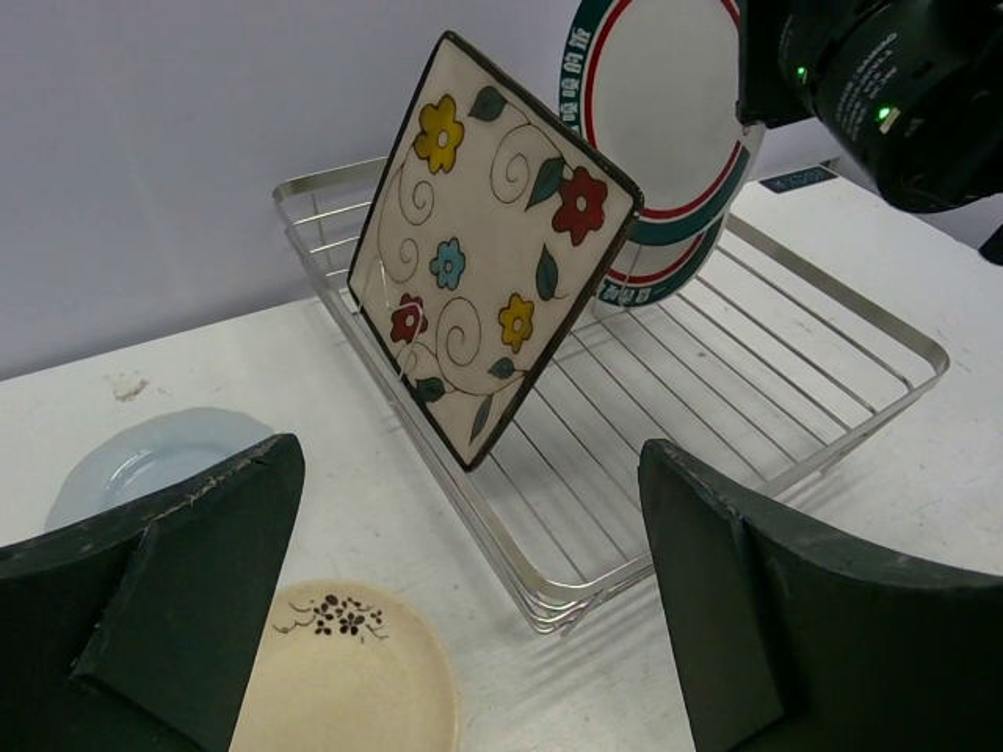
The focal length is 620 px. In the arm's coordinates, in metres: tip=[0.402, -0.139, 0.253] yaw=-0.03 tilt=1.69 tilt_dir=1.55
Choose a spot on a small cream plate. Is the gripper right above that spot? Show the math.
Small cream plate: at (345, 674)
Going straight down, the gripper lands at: (463, 750)
Offset right in the picture ~ -0.066 m
Offset up in the picture ~ 0.035 m
Picture right, in the arm's axes = (cos(yaw), sin(yaw)) = (cos(-0.03), sin(-0.03)) = (1.000, -0.030)
Picture up, in the arm's axes = (-sin(yaw), cos(yaw)) = (0.030, 1.000)
Move = offset right * picture right + offset up * picture up = -0.066 * (1.000, -0.030) + 0.035 * (0.030, 1.000) = (-0.065, 0.037) m
New position = tip + move = (0.402, -0.139) + (-0.065, 0.037) = (0.337, -0.102) m
Length of the move = sqrt((-0.065)**2 + 0.037**2) = 0.075 m
Lined up (within 0.02 m)? 0.075 >= 0.02, so no
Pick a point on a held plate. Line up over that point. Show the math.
Held plate: at (659, 102)
Going straight down, the gripper lands at: (463, 750)
Offset right in the picture ~ 0.125 m
Offset up in the picture ~ 0.360 m
Picture right, in the arm's axes = (cos(yaw), sin(yaw)) = (cos(-0.03), sin(-0.03)) = (1.000, -0.030)
Picture up, in the arm's axes = (-sin(yaw), cos(yaw)) = (0.030, 1.000)
Move = offset right * picture right + offset up * picture up = 0.125 * (1.000, -0.030) + 0.360 * (0.030, 1.000) = (0.136, 0.356) m
New position = tip + move = (0.402, -0.139) + (0.136, 0.356) = (0.538, 0.217) m
Length of the move = sqrt(0.136**2 + 0.356**2) = 0.381 m
Lined up already (within 0.02 m)? 0.381 >= 0.02, so no
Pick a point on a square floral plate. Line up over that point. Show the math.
Square floral plate: at (494, 251)
Going straight down, the gripper lands at: (463, 750)
Offset right in the picture ~ 0.009 m
Offset up in the picture ~ 0.234 m
Picture right, in the arm's axes = (cos(yaw), sin(yaw)) = (cos(-0.03), sin(-0.03)) = (1.000, -0.030)
Picture up, in the arm's axes = (-sin(yaw), cos(yaw)) = (0.030, 1.000)
Move = offset right * picture right + offset up * picture up = 0.009 * (1.000, -0.030) + 0.234 * (0.030, 1.000) = (0.016, 0.234) m
New position = tip + move = (0.402, -0.139) + (0.016, 0.234) = (0.418, 0.095) m
Length of the move = sqrt(0.016**2 + 0.234**2) = 0.235 m
Lined up already (within 0.02 m)? 0.235 >= 0.02, so no
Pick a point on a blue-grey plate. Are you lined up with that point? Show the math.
Blue-grey plate: at (141, 462)
Going straight down, the gripper lands at: (463, 750)
Offset right in the picture ~ -0.228 m
Offset up in the picture ~ 0.166 m
Picture right, in the arm's axes = (cos(yaw), sin(yaw)) = (cos(-0.03), sin(-0.03)) = (1.000, -0.030)
Picture up, in the arm's axes = (-sin(yaw), cos(yaw)) = (0.030, 1.000)
Move = offset right * picture right + offset up * picture up = -0.228 * (1.000, -0.030) + 0.166 * (0.030, 1.000) = (-0.223, 0.173) m
New position = tip + move = (0.402, -0.139) + (-0.223, 0.173) = (0.179, 0.034) m
Length of the move = sqrt((-0.223)**2 + 0.173**2) = 0.282 m
Lined up (within 0.02 m)? 0.282 >= 0.02, so no
